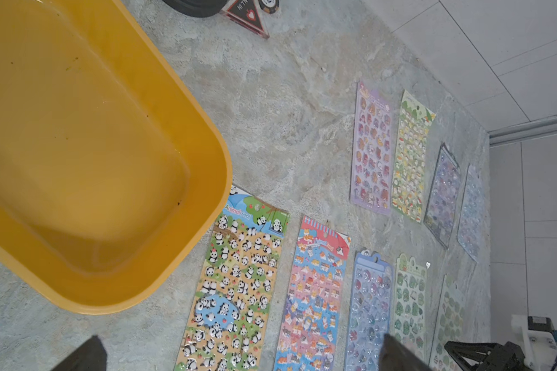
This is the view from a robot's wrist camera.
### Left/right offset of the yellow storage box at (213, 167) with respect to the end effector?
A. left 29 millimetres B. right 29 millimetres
A

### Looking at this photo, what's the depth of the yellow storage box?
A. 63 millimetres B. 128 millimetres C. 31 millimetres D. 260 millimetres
D

